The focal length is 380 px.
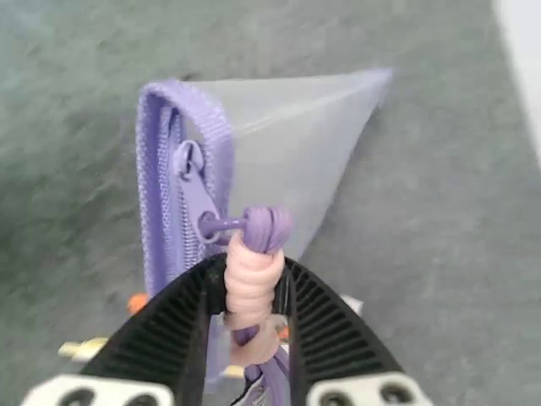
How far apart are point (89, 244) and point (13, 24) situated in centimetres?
15.7

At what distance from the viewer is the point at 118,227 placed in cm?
27.4

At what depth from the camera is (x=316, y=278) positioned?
0.372 ft

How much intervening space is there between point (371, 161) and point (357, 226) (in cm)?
5.8

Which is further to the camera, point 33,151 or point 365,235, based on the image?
point 365,235

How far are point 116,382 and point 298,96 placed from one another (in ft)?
0.863

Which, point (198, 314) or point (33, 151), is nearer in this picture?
point (198, 314)

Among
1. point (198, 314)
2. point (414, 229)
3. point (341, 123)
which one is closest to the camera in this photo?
point (198, 314)

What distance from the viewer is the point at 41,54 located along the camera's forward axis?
0.848 ft

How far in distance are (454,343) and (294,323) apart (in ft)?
1.074

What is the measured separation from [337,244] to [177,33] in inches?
8.25

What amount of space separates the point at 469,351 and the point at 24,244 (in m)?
0.388

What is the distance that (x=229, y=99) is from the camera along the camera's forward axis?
0.294 meters

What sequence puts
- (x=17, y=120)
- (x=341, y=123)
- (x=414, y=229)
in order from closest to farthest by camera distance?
(x=17, y=120) → (x=341, y=123) → (x=414, y=229)

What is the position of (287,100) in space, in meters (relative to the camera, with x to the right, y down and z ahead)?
(0.007, -0.081, 0.299)

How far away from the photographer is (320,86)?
31.5cm

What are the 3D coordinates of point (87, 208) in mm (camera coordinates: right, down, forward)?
(-134, 3, 268)

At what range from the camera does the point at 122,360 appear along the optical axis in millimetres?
81

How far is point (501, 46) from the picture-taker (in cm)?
38.0

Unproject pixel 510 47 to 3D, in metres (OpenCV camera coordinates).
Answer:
(0.231, -0.156, 0.381)

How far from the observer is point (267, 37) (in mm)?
307

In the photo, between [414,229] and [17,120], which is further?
[414,229]

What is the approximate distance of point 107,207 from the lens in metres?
0.272
